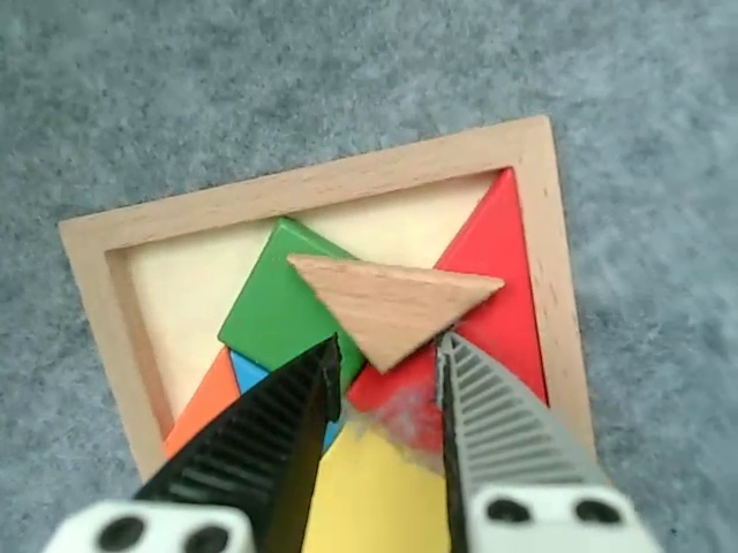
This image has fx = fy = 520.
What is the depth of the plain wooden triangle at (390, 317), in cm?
12.0
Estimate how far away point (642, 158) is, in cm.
12.2
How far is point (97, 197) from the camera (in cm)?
13.7
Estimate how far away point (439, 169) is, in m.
0.118
